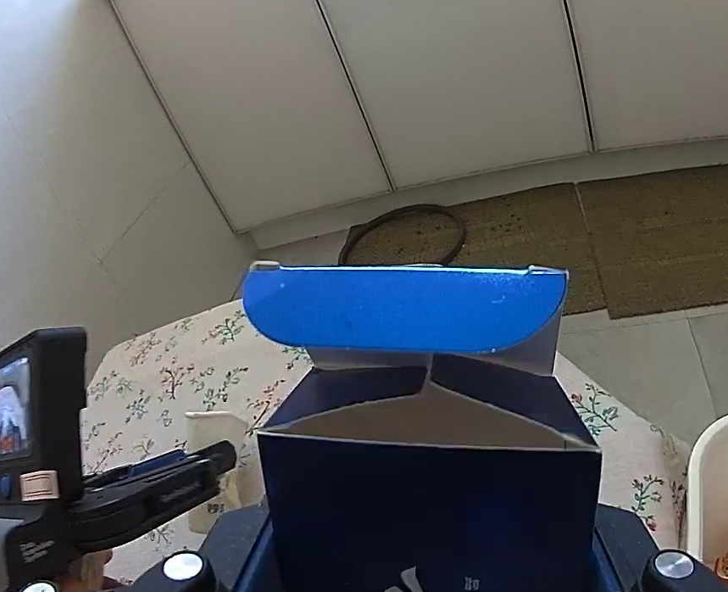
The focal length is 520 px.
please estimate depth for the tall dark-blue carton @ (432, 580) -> approx. 8.2 centimetres
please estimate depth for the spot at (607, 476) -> approx. 27.7 centimetres
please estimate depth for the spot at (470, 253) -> approx. 93.7 centimetres
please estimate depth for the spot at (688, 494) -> approx. 23.9 centimetres
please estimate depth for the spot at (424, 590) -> approx. 8.2 centimetres
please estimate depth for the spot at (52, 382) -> approx. 19.9 centimetres
